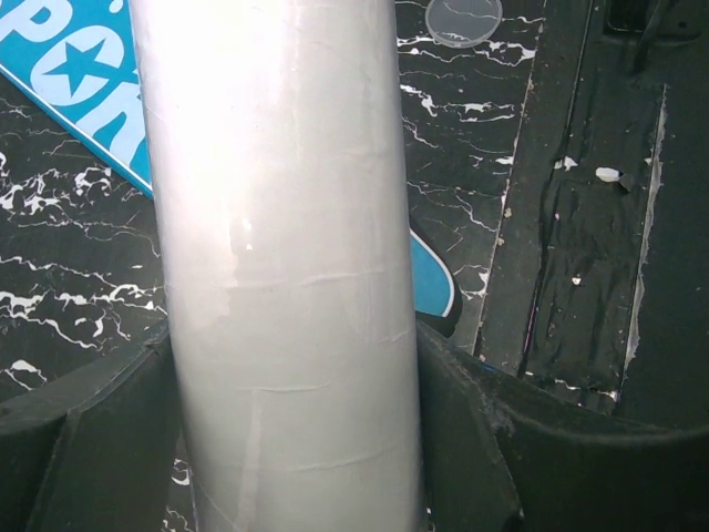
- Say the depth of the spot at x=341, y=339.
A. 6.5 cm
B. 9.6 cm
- B.
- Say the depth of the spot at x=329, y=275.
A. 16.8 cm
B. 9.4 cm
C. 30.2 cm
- B.
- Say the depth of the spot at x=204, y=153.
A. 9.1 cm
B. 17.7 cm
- A.
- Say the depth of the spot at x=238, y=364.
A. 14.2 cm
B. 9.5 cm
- B.
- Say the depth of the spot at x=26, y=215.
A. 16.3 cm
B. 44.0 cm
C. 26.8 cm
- B.
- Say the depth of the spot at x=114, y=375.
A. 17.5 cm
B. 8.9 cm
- B.
